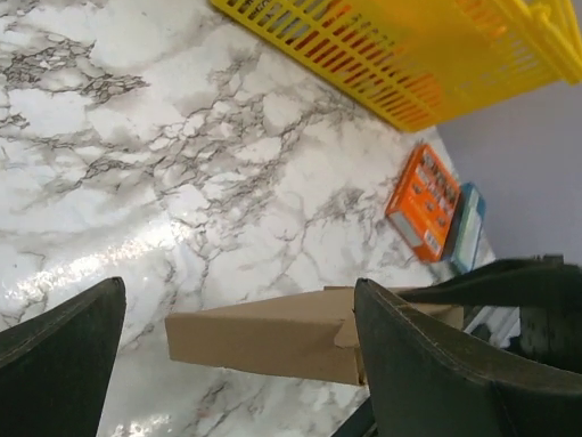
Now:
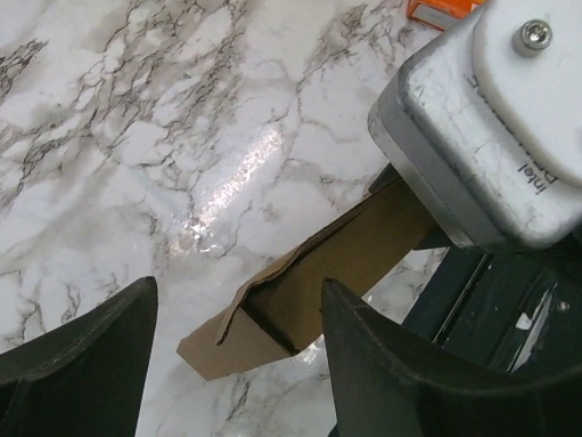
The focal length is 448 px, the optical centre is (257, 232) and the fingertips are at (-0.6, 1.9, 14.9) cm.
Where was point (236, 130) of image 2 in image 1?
[256, 232]
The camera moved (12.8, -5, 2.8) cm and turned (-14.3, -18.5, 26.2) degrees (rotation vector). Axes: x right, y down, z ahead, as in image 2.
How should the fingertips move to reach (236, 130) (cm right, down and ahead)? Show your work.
Match in image 1: (256, 232)
Lens distortion: small
Corrected for the turn = (256, 232) rotated by (14.3, 18.5, -26.2) degrees = (377, 84)
Shift in x = 377 - 236 = 141 px
Pixels from centre = 377 - 257 = 120 px
Depth = (focal length · move right - pixels from centre · move ahead) / shift = (448 · 12.8 - 120 · 2.8) / 141 = (5734.4 - 336) / 141 = 5398.4 / 141 = 38.3 cm
Right of the camera = (x - centre x) · depth / focal length = (236 - 257) · 38.3 / 448 = -1.8 cm
Down from the camera = (y - centre y) · depth / focal length = (130 - 232) · 38.3 / 448 = -8.7 cm
From the fingertips = (right, down, depth) - fingertips = (-1.8, -8.7, 38.3) - (-0.6, 1.9, 14.9) = (-1.2, -10.6, 23.4) cm
Between the fingers? no
